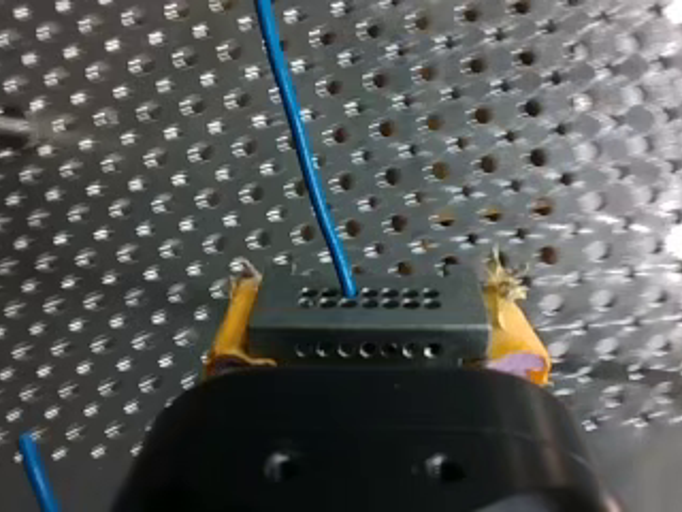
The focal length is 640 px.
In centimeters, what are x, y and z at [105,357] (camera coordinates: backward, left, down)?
(-29.7, 10.8, 4.6)

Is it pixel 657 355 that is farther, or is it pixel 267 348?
pixel 657 355

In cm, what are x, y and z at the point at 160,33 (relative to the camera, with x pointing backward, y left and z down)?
(-28.0, 7.7, -9.6)

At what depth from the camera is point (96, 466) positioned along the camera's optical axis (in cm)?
30.3

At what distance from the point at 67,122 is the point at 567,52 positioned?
0.217 meters

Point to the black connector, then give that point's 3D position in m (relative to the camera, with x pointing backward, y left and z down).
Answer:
[365,314], at (-0.111, -0.004, 0.010)

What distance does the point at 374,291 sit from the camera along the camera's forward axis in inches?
4.62

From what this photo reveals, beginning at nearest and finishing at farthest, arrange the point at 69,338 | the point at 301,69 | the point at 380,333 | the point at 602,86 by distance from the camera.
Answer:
the point at 380,333 < the point at 602,86 < the point at 301,69 < the point at 69,338

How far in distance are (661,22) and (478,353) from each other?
0.659ft

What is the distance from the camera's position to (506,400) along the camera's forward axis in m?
0.079

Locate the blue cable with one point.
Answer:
(305, 161)

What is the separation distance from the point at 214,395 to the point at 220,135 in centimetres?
21.2

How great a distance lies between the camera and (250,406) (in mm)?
80

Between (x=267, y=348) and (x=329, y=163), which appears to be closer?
(x=267, y=348)

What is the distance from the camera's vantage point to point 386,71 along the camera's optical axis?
26.5cm

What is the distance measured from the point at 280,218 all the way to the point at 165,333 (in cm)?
7.5

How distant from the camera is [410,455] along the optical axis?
72 mm

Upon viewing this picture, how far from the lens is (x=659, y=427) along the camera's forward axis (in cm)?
25.7

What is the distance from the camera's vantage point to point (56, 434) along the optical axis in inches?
12.01
